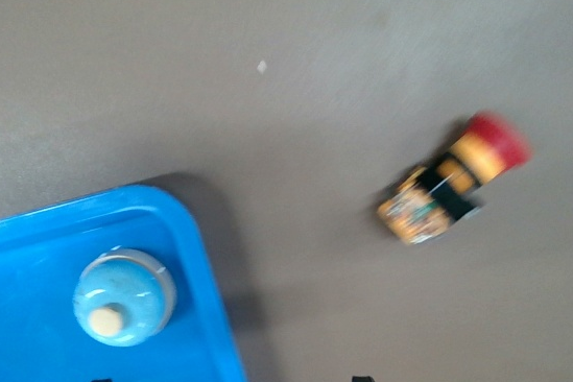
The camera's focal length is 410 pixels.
Tell me how wide the bell is. Report lengths in cm. Leave out the unit. 6.3
In this picture, how far from the camera is the orange-and-red push button? Report lengths in cm. Leave out the unit. 22.2
So how far is the orange-and-red push button at [450, 185] from the bell at [123, 296]? Report lengths in cm. Leave out the unit. 20.1
